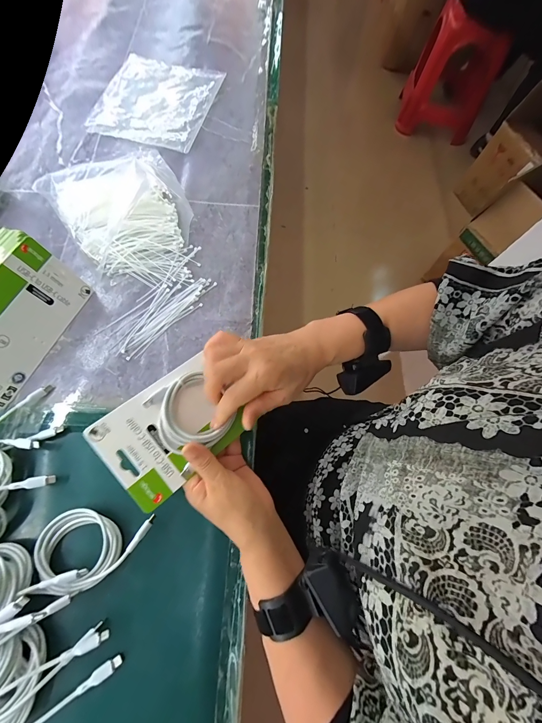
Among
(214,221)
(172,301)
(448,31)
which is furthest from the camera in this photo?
(448,31)

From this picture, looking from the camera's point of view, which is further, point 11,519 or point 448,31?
point 448,31

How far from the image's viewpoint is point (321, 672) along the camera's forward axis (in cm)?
26.3

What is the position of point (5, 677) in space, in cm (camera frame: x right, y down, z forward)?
(-24.4, 29.0, 27.5)

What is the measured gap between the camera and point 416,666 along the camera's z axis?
17.6 cm

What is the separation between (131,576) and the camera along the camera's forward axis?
0.334 metres

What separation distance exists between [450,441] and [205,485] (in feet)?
0.720

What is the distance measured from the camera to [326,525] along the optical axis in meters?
0.389

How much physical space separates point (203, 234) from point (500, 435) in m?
0.449

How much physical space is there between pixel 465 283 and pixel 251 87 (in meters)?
0.590

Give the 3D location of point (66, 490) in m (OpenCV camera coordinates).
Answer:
(-0.241, 0.151, 0.353)

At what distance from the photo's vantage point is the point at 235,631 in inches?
12.43

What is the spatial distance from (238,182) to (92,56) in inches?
17.74

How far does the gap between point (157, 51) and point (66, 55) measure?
17.9 centimetres

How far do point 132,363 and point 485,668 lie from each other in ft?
1.360

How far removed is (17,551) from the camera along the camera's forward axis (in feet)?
1.030

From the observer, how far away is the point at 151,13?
2.183 ft

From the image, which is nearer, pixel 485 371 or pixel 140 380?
pixel 485 371

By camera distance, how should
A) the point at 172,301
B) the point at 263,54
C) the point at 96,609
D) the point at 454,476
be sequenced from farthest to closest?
the point at 263,54 → the point at 172,301 → the point at 96,609 → the point at 454,476

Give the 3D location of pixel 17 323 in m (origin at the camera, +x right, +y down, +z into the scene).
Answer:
(-0.305, -0.045, 0.361)

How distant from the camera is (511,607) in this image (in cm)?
15.7

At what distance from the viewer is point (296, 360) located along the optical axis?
31.2cm

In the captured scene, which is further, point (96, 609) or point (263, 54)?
point (263, 54)
